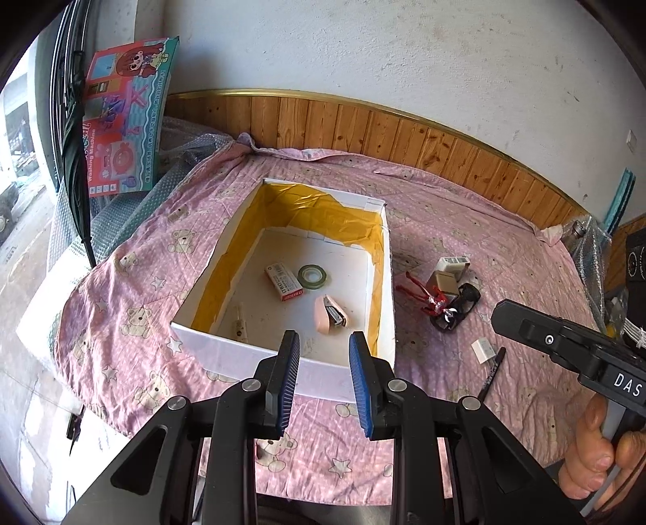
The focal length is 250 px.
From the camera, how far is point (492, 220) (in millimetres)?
714

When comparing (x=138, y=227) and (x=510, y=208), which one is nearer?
(x=138, y=227)

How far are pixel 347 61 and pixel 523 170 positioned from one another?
68.5cm

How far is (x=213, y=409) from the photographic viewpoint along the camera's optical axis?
0.069 m

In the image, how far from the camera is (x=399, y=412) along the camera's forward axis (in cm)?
6.9

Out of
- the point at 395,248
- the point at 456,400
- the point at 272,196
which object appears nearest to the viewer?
the point at 456,400

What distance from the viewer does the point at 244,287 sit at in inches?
15.65

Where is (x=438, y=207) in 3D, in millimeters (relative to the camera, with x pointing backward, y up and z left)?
(-685, 204, -356)

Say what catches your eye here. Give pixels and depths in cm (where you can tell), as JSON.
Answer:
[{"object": "folded black umbrella", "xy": [75, 162]}, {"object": "bed", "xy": [464, 210], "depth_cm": 70.9}, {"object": "white cardboard box", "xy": [319, 377], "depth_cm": 23.6}]

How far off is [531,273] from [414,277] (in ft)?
1.494

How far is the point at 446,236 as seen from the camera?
22.30 inches

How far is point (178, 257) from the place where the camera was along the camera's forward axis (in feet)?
1.361

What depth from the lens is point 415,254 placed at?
519 mm

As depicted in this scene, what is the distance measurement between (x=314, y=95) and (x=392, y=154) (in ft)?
1.006

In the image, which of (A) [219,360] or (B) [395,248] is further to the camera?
(B) [395,248]

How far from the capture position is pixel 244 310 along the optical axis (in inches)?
14.55

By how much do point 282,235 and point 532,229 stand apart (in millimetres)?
963

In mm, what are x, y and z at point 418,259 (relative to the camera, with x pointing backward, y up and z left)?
(-505, 30, -205)
